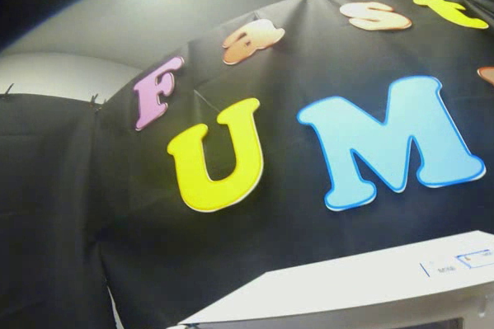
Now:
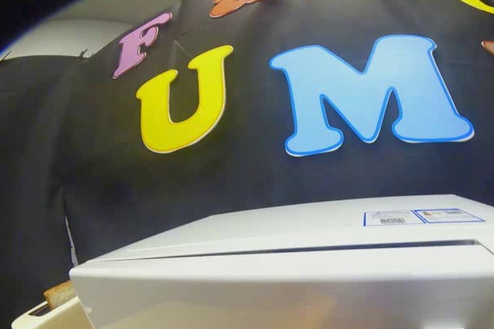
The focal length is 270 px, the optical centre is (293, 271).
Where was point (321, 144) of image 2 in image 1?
[357, 198]
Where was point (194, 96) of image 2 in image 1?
[229, 153]
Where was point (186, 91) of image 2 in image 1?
[220, 148]
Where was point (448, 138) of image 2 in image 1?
[465, 179]
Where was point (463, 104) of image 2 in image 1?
[472, 141]
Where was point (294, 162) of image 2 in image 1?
[334, 215]
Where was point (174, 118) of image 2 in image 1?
[213, 176]
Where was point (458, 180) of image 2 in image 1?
[476, 214]
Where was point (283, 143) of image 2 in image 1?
[322, 199]
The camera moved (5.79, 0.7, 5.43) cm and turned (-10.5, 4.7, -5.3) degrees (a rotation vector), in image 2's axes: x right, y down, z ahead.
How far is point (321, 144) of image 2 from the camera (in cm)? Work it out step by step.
Same point in image 1: (357, 198)
Lens distortion: too large to triangulate
Depth: about 43.8 cm
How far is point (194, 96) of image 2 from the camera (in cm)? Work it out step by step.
Same point in image 1: (229, 153)
Lens distortion: too large to triangulate
Depth: about 47.0 cm
